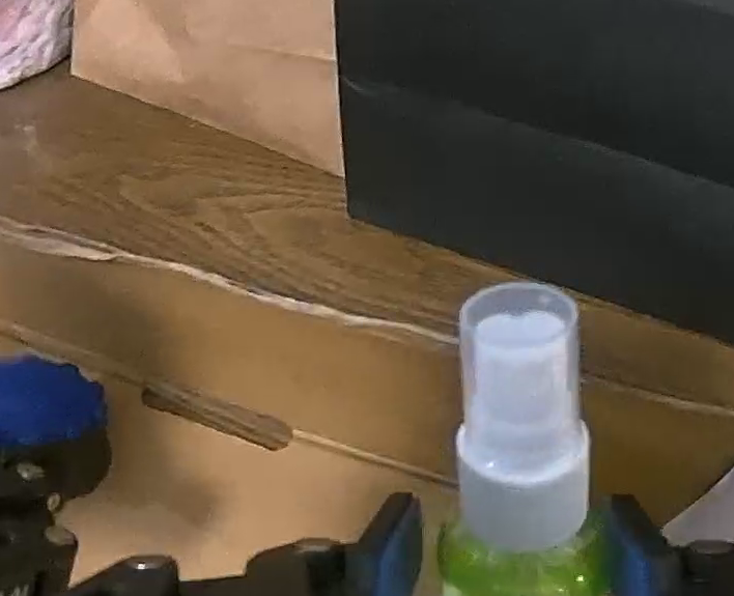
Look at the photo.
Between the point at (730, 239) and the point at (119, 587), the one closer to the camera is the point at (119, 587).
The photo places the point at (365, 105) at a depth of 276mm.
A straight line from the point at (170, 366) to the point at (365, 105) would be 115mm long.
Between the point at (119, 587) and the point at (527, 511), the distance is 59mm.
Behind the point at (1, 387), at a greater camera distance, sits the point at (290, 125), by 109mm.
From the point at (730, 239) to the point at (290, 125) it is 189mm.
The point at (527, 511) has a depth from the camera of 109mm.
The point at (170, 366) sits 252mm from the camera.
